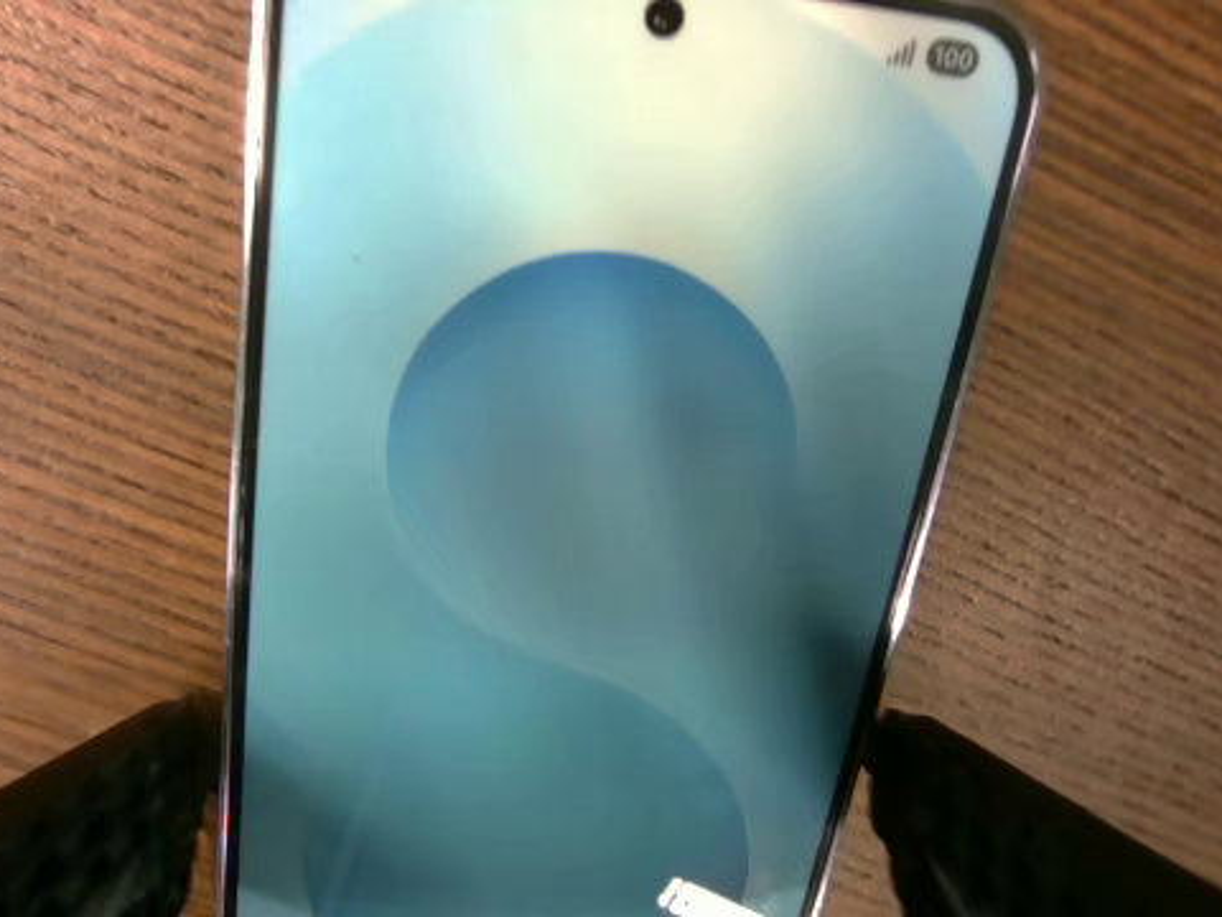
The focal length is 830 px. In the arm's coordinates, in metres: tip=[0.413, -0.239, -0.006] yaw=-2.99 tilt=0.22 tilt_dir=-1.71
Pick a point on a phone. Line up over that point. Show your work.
Phone: at (630, 215)
Going straight down, the gripper lands at: (545, 753)
Gap right in the picture ≈ 0.007 m
Gap up in the picture ≈ 0.060 m
Picture right, in the arm's axes = (cos(yaw), sin(yaw)) = (cos(-2.99), sin(-2.99)) = (-0.989, -0.151)
Picture up, in the arm's axes = (-sin(yaw), cos(yaw)) = (0.151, -0.989)
Move = gap right · picture right + gap up · picture up = 0.007 · (-0.989, -0.151) + 0.060 · (0.151, -0.989) = (0.002, -0.060) m
Goal = tip + move = (0.413, -0.239) + (0.002, -0.060) = (0.415, -0.299) m
Distance to move = √(0.002² + (-0.060)²) = 0.060 m
Lined up before moving (within 0.02 m)? 0.060 ≥ 0.02, so no
